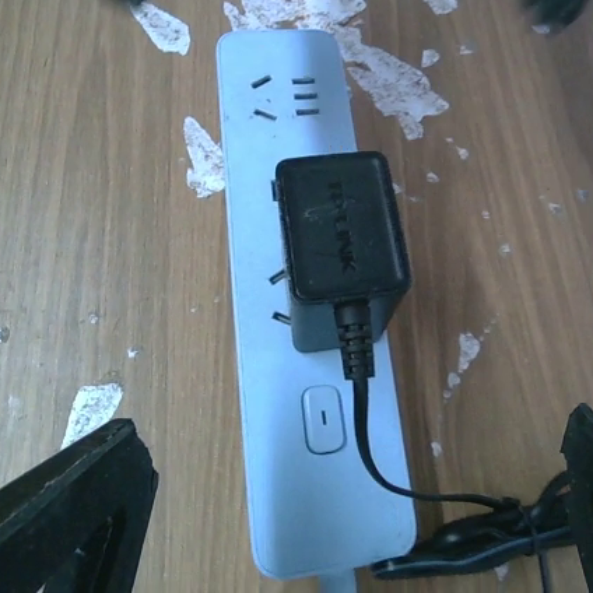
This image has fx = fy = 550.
A scanner reads this picture one horizontal line at a time, beginning with the bottom line. Which of the grey power strip at [320, 516] or the plug at [340, 216] does it reach first? The grey power strip.
If this photo were rotated 180 degrees, which would then sit nearer the bottom edge, the plug at [340, 216] or the grey power strip at [320, 516]? The plug.
